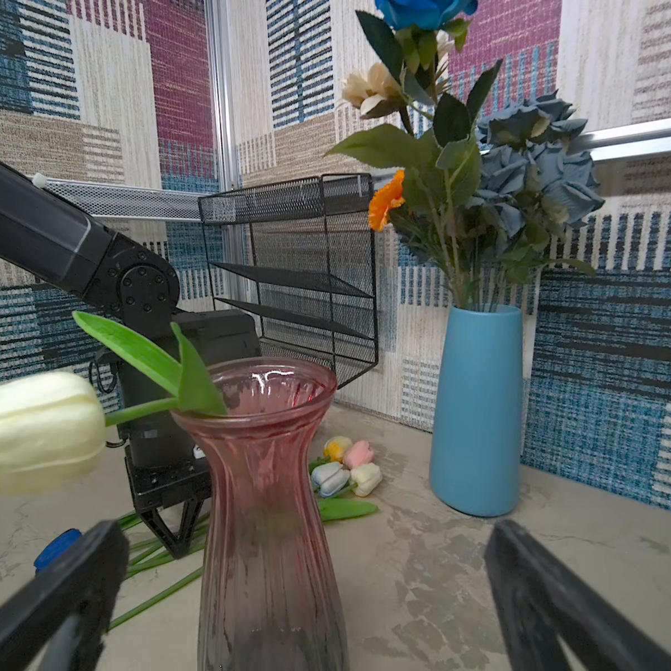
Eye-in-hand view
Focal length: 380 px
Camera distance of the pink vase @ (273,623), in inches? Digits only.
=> 8.3
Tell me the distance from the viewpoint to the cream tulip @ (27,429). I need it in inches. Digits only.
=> 4.4
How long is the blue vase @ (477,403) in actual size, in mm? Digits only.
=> 212
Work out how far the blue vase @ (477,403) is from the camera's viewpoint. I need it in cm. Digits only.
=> 39.9
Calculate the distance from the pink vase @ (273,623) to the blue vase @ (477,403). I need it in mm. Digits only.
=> 286
